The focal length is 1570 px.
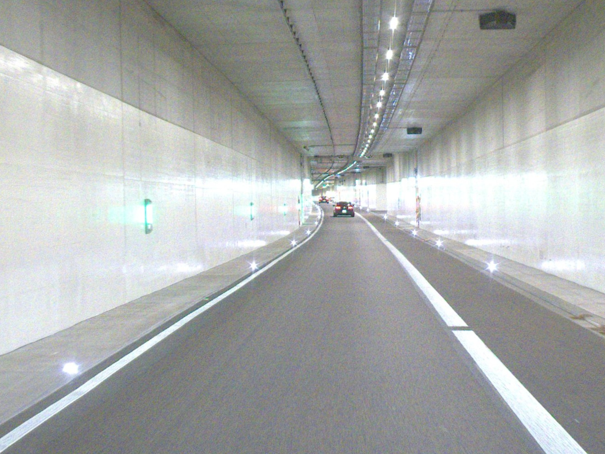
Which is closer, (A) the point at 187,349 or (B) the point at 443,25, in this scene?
(A) the point at 187,349

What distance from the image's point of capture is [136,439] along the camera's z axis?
10.2m

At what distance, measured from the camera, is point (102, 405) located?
12023mm

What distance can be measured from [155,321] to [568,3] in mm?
11110

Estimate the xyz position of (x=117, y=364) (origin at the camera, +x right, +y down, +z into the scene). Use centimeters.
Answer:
(-175, 129, 1493)

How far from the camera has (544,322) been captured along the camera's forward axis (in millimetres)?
20574

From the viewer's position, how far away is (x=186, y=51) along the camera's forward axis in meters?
30.1

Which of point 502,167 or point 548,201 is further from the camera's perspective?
point 502,167

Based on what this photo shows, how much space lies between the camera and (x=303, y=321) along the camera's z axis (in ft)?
67.2

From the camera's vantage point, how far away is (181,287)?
27784 mm

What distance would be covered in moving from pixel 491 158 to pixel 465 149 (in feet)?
45.0

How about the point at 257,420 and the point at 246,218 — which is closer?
the point at 257,420

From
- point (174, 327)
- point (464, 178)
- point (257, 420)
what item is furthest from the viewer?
point (464, 178)

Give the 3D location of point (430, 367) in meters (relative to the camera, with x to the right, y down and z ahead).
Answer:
(1.20, 1.32, 14.82)

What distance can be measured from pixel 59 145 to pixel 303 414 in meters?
7.07

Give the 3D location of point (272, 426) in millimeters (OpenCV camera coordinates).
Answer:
(-208, 1370, 10899)

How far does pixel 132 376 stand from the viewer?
14056 mm

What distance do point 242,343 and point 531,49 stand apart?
64.5 ft

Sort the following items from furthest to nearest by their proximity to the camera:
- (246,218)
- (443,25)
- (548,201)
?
(246,218) > (548,201) > (443,25)

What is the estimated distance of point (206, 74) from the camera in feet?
110

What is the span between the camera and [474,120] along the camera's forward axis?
61.5 metres

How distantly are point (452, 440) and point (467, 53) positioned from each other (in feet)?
88.0

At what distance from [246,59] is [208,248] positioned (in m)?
5.54
